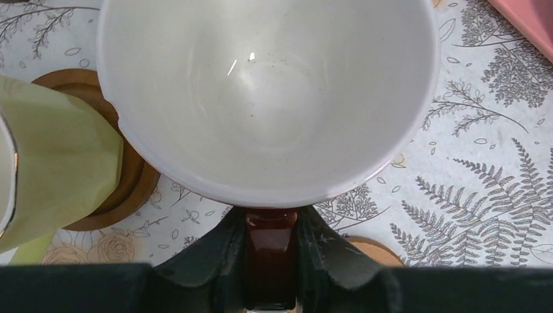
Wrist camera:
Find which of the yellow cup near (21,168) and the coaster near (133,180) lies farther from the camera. It's the coaster.
